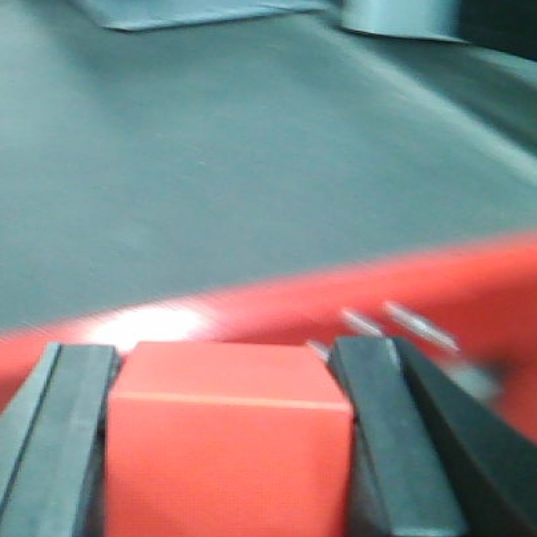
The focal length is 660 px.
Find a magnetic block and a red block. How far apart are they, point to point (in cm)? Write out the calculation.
Magnetic block: at (404, 503), depth ≈ 7.6 cm
Red block: at (230, 436), depth ≈ 9.2 cm
Difference in the image plane ≈ 2.0 cm
Depth difference = 9.2 − 7.6 = 1.6 cm
Distance = √(difference in the image plane² + depth difference²) = √(2.0² + 1.6²) = 2.6 cm
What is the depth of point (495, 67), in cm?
97.2
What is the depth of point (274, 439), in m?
0.09
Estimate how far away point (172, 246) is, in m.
0.58
